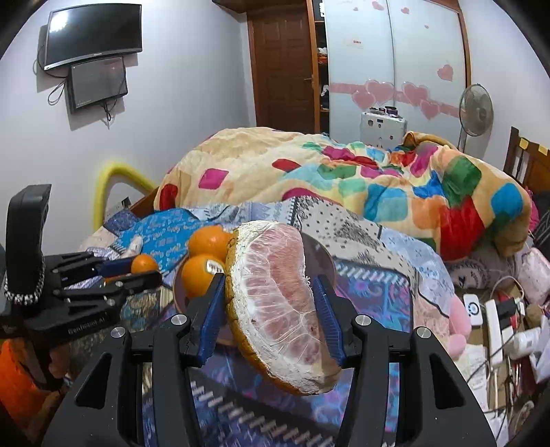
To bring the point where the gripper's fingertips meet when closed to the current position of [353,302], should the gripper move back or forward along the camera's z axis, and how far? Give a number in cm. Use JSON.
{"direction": "forward", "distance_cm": 8.8}

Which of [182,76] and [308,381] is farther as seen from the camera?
[182,76]

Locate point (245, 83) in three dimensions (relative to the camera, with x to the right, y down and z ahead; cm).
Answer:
(-30.4, -190.2, 231.2)

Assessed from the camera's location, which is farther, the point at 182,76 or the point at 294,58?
the point at 294,58

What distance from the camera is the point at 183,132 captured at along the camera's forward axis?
1.588 metres

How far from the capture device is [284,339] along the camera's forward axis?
3.74 inches

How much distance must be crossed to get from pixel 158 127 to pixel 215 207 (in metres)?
1.269

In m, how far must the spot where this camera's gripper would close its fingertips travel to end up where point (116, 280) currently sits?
0.134

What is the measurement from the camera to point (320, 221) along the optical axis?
42.2 cm

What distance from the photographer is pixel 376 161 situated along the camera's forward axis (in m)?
0.823

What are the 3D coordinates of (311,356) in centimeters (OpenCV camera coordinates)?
(2.1, 6.4, 9.1)

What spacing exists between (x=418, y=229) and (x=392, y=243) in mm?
81

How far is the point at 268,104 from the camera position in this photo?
7.909 ft

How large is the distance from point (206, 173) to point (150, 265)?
1.705 ft

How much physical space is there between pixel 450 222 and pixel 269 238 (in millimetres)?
507

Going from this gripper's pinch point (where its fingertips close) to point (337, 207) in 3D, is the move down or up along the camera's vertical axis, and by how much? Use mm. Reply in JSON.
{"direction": "up", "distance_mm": 81}

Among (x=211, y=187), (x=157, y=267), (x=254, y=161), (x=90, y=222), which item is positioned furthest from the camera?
(x=90, y=222)

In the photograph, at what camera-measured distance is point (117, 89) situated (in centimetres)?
82.3

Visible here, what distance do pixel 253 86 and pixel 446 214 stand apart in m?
2.703

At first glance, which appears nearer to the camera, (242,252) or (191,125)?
(242,252)

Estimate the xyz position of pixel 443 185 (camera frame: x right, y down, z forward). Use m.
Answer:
(0.532, -0.129, 0.477)

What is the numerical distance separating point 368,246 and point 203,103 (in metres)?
2.042

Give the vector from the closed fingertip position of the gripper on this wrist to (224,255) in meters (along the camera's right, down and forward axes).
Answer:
(-0.051, -0.005, 0.107)

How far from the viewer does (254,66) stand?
2.128m

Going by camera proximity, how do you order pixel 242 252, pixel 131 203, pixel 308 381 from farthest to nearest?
pixel 131 203
pixel 242 252
pixel 308 381

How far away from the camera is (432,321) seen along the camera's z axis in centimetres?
30.3

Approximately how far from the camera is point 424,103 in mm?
1263
